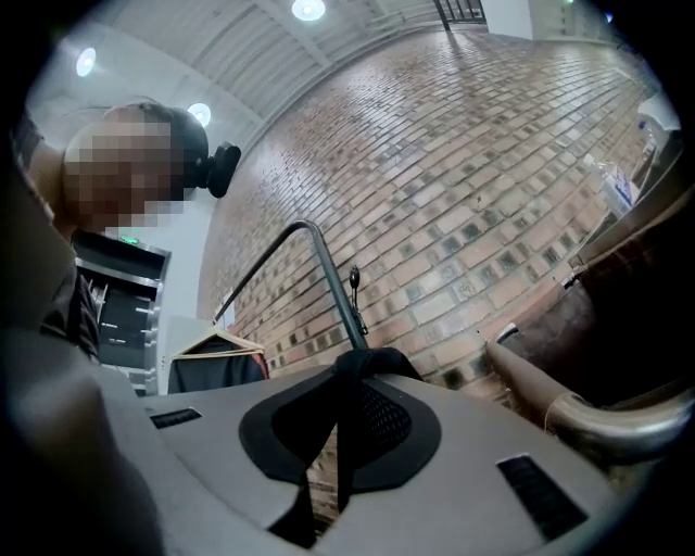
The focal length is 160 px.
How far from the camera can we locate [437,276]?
1.373ft

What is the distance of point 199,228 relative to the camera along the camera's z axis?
2430mm

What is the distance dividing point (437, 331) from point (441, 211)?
1.168ft

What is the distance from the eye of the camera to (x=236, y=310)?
3.318 feet

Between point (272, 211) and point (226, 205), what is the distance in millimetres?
1854

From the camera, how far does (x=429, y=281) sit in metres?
0.426

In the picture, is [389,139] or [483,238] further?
[389,139]

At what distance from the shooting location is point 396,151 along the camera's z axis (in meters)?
0.596

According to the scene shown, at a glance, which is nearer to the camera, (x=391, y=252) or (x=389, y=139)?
(x=391, y=252)

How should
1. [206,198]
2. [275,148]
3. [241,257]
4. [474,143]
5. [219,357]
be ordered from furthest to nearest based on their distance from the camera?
[206,198] → [275,148] → [241,257] → [219,357] → [474,143]

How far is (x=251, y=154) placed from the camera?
7.774 feet

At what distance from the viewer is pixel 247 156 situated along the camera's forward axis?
2.552 metres

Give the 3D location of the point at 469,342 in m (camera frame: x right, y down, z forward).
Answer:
(0.299, 0.162, 0.336)

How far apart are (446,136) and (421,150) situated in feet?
0.428

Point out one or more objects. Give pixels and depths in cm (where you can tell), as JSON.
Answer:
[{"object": "bag strap", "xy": [343, 440]}, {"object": "brick wall", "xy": [467, 196], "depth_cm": 41.1}, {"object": "coat rack", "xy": [329, 268], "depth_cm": 32.8}]

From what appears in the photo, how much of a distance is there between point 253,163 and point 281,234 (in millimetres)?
2447

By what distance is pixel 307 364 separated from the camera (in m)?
0.580

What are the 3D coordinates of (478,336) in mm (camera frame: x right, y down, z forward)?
(318, 145, 329)
